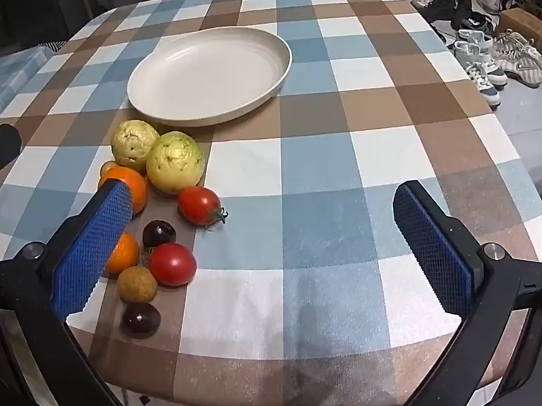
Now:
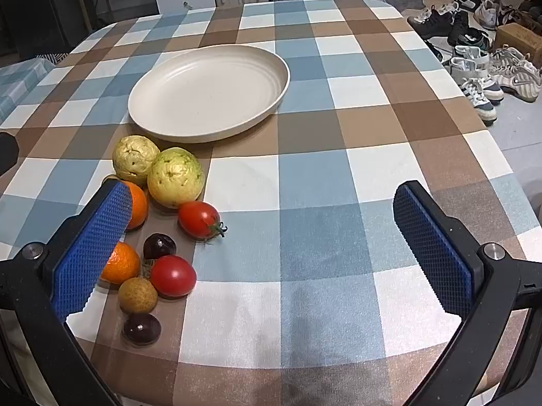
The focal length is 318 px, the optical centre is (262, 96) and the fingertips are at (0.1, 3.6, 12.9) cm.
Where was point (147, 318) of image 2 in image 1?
[146, 308]
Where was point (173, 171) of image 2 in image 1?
[173, 156]
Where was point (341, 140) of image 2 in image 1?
[344, 122]
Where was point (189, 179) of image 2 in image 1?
[189, 163]
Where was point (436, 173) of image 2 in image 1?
[442, 157]
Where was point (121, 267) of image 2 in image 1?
[120, 255]
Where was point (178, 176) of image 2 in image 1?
[177, 160]
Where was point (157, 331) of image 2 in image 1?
[157, 321]
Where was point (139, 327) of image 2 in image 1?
[138, 318]
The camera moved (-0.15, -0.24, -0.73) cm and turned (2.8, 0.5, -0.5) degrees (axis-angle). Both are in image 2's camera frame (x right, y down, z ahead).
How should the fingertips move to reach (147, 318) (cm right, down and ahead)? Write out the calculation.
Same point in image 1: (146, 308)
Lens distortion: too large to triangulate
Depth ~ 15.7 cm
Right of the camera ~ -7.4 cm
Down from the camera ~ 14.3 cm
From the fingertips = (right, down, depth) - fingertips = (-7.4, 14.3, 15.7) - (0.1, 3.6, 12.9) = (-7.5, 10.7, 2.8) cm
Between the fingers? no
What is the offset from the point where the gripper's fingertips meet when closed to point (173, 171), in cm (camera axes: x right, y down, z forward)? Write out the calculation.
Same point in image 1: (173, 156)
Lens distortion: small
Corrected for the turn = (173, 156) rotated by (-2.8, -0.5, 0.5) degrees = (168, 172)
Parallax in x = 168 - 173 = -5 px, too small to triangulate
Depth ~ 23.5 cm
Right of the camera ~ -6.9 cm
Down from the camera ~ 5.8 cm
From the fingertips = (right, down, depth) - fingertips = (-6.9, 5.8, 23.5) - (0.1, 3.6, 12.9) = (-7.0, 2.2, 10.6) cm
Between the fingers? no
